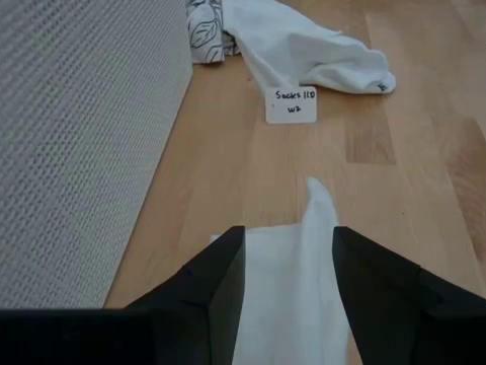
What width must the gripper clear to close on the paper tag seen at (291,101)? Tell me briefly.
Best guess: 35 mm.
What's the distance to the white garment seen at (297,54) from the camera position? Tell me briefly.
Close to 323 mm.
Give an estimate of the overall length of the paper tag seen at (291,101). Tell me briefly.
close to 49 mm
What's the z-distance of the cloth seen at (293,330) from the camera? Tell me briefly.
It's roughly 186 mm from the lens.
